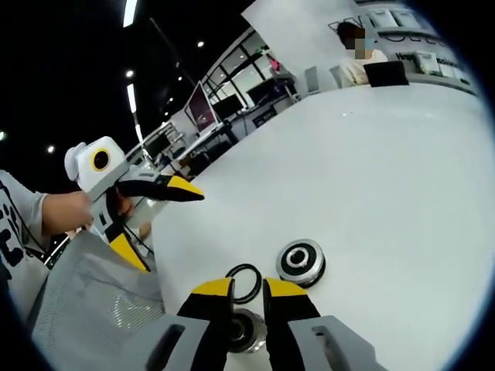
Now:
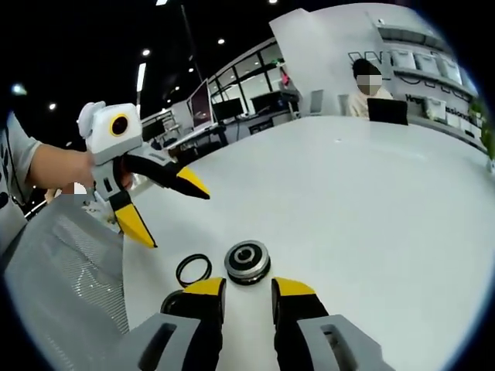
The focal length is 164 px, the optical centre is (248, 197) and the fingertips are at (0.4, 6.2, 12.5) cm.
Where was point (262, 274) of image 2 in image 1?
[319, 275]
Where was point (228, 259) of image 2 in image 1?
[280, 264]
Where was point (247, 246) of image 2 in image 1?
[298, 246]
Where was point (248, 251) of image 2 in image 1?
[301, 253]
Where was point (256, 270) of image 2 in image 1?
[313, 272]
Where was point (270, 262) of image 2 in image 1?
[325, 261]
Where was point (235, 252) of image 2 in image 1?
[286, 256]
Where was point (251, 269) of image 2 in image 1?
[308, 272]
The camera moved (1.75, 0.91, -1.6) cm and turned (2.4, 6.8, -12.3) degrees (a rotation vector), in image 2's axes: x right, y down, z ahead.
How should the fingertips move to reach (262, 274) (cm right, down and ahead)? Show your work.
In image 1: (319, 275)
Lens distortion: too large to triangulate
Estimated depth ~ 13.5 cm
Right of the camera ~ 1.3 cm
Down from the camera ~ 6.9 cm
From the fingertips = (right, down, depth) - fingertips = (1.3, 6.9, 13.5) - (0.4, 6.2, 12.5) = (0.9, 0.7, 1.0) cm
If I closed now, would that point be between the fingertips? maybe
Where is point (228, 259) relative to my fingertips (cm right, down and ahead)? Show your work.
In image 1: (280, 264)
Lens distortion: too large to triangulate
Estimated depth ~ 14.7 cm
Right of the camera ~ -1.9 cm
Down from the camera ~ 5.8 cm
From the fingertips = (right, down, depth) - fingertips = (-1.9, 5.8, 14.7) - (0.4, 6.2, 12.5) = (-2.3, -0.4, 2.2) cm
If I closed now, would that point be between the fingertips? no
